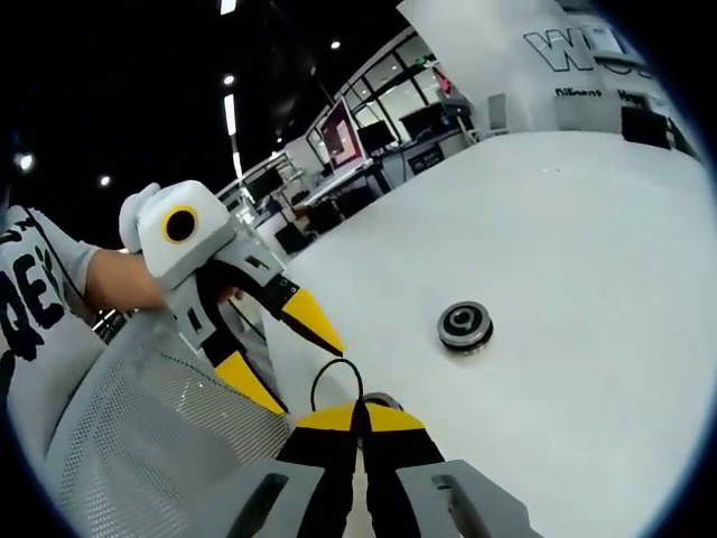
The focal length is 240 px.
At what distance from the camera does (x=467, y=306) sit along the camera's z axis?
17.5 cm

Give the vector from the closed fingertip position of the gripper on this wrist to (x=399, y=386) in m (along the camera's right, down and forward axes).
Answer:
(0.027, 0.016, 0.046)

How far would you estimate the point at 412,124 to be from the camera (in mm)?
2751

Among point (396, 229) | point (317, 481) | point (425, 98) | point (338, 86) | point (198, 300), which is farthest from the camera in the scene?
point (338, 86)

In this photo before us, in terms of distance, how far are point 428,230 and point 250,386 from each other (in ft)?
1.08

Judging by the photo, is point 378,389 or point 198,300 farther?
point 378,389

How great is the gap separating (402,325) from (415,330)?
1.6 centimetres

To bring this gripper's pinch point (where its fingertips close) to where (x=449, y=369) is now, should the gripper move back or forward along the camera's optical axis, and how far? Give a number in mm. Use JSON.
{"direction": "forward", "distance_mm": 36}

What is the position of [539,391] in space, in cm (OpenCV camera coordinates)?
(11.4, 6.7, 10.8)

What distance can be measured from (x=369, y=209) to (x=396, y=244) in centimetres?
31.2

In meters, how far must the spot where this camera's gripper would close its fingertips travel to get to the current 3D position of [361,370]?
0.08

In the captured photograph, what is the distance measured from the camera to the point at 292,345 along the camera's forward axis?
28.9 centimetres

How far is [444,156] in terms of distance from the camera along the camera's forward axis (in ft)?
6.45

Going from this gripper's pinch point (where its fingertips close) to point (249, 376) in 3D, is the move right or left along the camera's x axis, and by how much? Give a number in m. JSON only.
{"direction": "left", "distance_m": 0.069}

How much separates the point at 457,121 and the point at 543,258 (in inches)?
97.67

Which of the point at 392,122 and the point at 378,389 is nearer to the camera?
the point at 378,389

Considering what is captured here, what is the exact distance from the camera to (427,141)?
6.067 feet

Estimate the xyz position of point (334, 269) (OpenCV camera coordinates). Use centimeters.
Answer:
(-4.5, -2.9, 41.3)

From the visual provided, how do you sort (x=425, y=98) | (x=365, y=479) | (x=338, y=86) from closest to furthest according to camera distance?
(x=365, y=479) < (x=425, y=98) < (x=338, y=86)

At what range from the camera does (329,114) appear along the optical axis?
2.309 feet

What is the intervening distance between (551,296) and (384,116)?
443.0 centimetres

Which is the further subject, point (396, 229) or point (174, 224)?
point (396, 229)

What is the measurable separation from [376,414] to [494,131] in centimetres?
242.6

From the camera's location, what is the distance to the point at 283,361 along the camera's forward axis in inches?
10.73

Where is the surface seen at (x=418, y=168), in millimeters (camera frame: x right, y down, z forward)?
(543, -1099, 1974)

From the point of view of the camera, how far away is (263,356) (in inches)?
12.98

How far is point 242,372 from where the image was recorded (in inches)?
4.76
